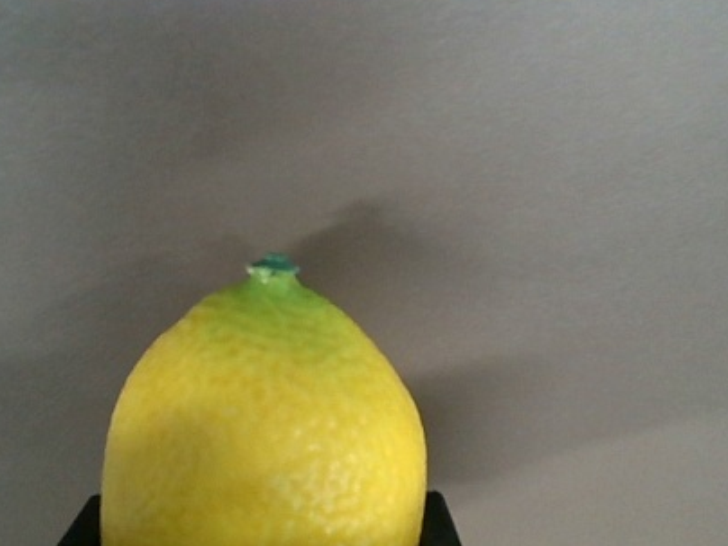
> how far the lemon seen at [265, 478] from the spot at pixel [566, 11]
(Unit: centimeters) No need to be exact.
10
> Can you tell how far the lemon seen at [265, 478] is from the camera? (Unit: centimeters) No need to be exact.
11
> Between the spot at pixel [305, 393] and the spot at pixel [500, 91], which is further from where the shot was taken?
spot at pixel [500, 91]
> Depth of the spot at pixel [373, 62] from the viewer? (Unit: centimeters) No need to be exact.
14
> For the spot at pixel [197, 361] and the spot at pixel [442, 422], which is farther from the camera?
spot at pixel [442, 422]
> How far apart, point to point, are the spot at pixel [545, 182] and the spot at pixel [197, 361]? (Unit: centimeters) No need to be exact.
8
> How far away from the viewer does the spot at pixel [566, 11] sit? (Unit: centimeters) No need to be exact.
13
> Tell me how far into the scene the spot at pixel [545, 182] sits, measured from the camera. (Unit: centimeters) No need to be exact.
15
